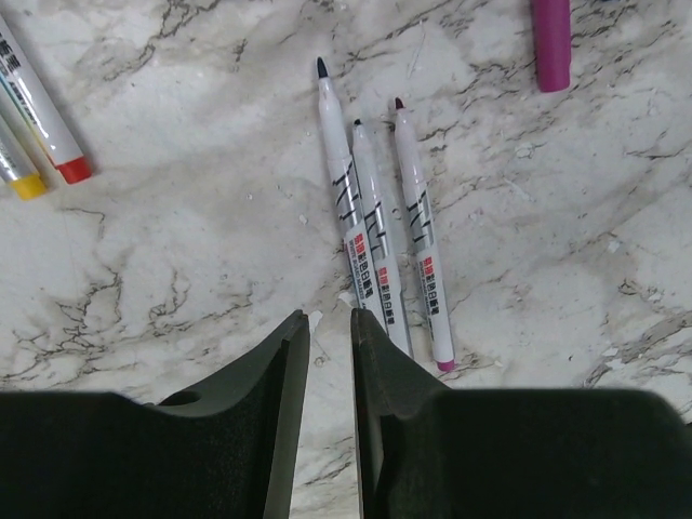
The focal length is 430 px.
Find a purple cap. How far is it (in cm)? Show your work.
Location: (551, 43)
Endpoints: (534, 46), (570, 46)
Span in pixels = 570 - 534 = 36 px
Real span ~ 1.3 cm
Distance from the camera = focal length * real span / span in pixels = 430 * 1.3 / 36 = 15.5 cm
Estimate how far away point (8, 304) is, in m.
0.177
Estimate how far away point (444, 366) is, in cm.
21.0
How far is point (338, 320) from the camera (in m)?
0.203
